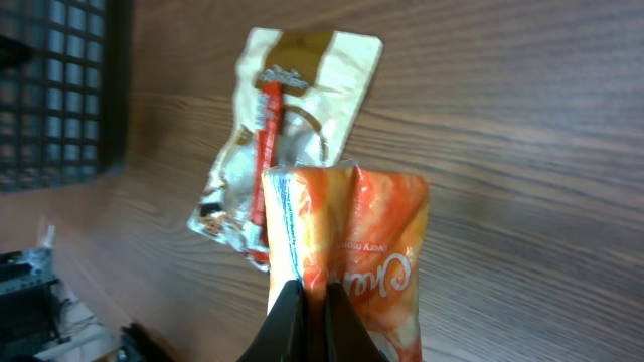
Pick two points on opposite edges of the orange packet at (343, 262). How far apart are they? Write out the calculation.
True size: about 4.8 cm
Opposite edges: (269, 258), (417, 266)
Size in pixels = sqrt((417 - 269)^2 + (266 - 258)^2) = 148 px
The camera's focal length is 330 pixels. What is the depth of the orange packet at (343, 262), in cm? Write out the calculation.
Distance = focal length * true size / size in pixels = 330 * 4.8 / 148 = 10.7 cm
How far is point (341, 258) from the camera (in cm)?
9.8
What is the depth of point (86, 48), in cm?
44.6
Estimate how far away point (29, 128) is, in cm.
40.9
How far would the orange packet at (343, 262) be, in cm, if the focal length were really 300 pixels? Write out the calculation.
Distance = focal length * true size / size in pixels = 300 * 4.8 / 148 = 9.7 cm
